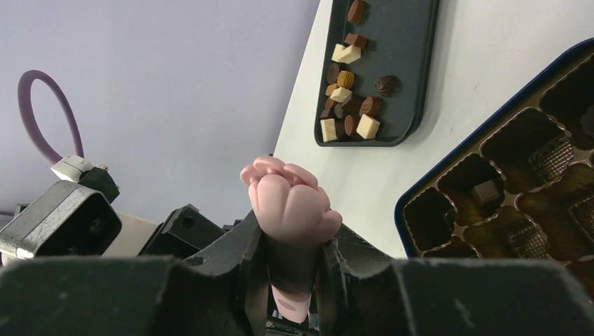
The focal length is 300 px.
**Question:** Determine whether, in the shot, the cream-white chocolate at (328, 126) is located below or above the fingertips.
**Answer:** above

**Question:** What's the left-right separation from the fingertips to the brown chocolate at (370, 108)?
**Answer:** right 10.0 centimetres

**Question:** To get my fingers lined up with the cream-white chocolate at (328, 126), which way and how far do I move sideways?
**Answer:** right 5.3 centimetres

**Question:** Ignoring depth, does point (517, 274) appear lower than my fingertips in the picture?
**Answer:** yes

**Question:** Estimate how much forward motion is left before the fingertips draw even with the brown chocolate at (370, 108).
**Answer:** 23.3 centimetres

